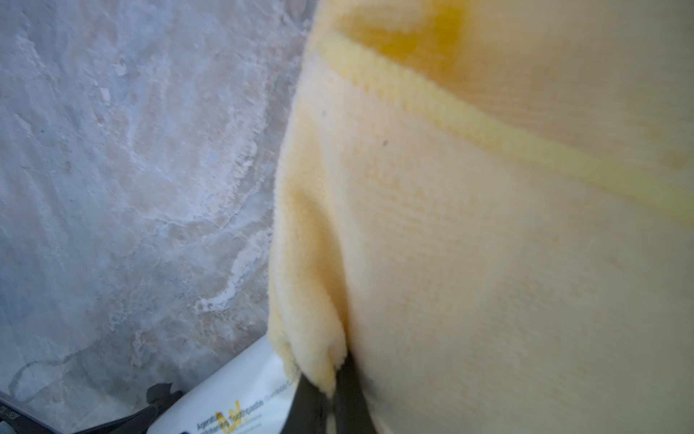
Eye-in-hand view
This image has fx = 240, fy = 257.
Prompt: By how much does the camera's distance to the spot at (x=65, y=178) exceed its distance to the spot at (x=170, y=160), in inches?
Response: 1.1 in.

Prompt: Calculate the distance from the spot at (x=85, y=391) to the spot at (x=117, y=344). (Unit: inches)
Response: 3.9 in.

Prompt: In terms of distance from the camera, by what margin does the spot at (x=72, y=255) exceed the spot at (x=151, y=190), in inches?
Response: 1.6 in.

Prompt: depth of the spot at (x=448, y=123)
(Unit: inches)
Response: 2.3 in.

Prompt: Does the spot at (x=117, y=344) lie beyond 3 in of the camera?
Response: Yes.

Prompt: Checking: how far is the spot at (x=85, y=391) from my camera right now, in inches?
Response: 8.5 in.

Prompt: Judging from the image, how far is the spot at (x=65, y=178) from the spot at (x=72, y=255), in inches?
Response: 2.0 in.

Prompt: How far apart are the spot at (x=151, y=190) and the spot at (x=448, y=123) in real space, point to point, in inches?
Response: 5.2 in.

